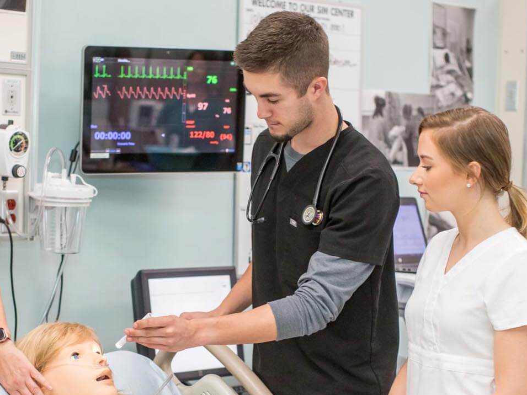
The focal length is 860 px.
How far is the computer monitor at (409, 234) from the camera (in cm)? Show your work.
Edges: (409, 196), (409, 273)
Actual span ~ 31.7 cm
Span in pixels = 273 - 196 = 77 px
Distance = focal length * actual span / span in pixels = 860 * 31.7 / 77 = 354.1 cm
